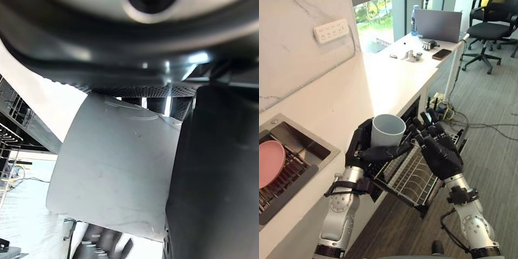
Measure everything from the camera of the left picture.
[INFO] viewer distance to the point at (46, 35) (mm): 53
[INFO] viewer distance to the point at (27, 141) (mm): 587
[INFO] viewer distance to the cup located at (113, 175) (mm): 61
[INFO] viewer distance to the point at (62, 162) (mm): 61
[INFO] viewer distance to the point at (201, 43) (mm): 46
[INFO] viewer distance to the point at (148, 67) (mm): 54
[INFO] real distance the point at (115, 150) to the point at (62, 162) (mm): 20
